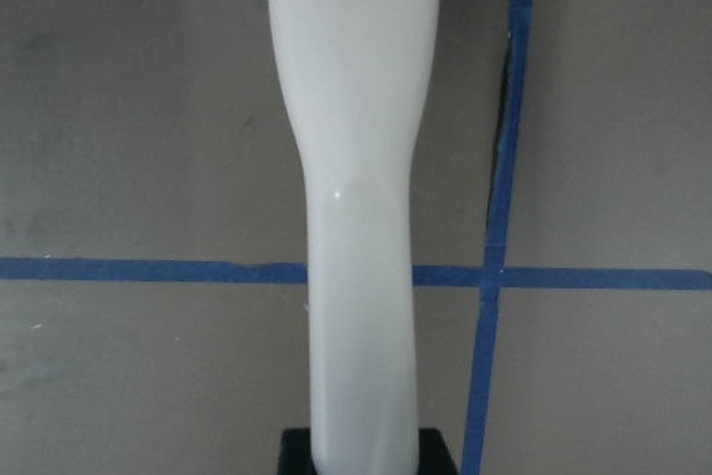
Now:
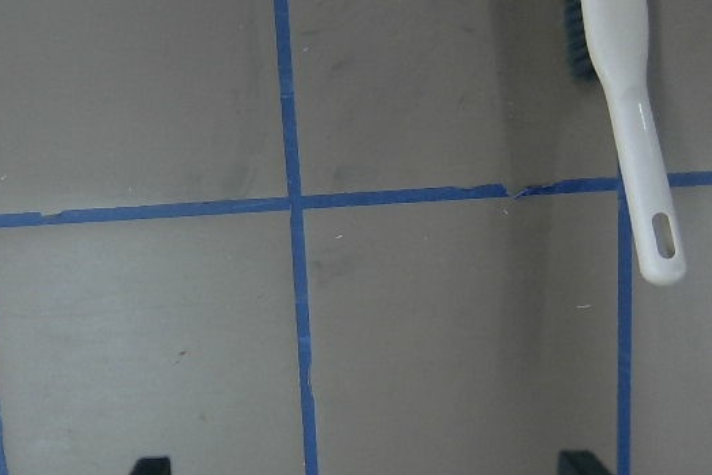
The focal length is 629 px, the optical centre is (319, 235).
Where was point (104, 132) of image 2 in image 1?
out of view
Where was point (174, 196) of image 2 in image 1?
out of view
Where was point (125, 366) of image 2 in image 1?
out of view
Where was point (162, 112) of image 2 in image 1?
out of view
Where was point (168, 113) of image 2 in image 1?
out of view
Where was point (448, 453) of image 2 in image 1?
out of view
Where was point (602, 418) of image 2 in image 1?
out of view
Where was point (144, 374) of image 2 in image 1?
out of view
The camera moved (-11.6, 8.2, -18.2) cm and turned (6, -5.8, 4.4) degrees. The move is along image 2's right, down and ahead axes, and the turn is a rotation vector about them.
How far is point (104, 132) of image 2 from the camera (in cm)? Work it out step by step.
Match in image 1: out of view, so can't triangulate
Depth by eye: about 46.1 cm
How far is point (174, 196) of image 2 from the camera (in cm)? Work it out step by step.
Match in image 1: out of view, so can't triangulate
Depth by eye: about 46.5 cm
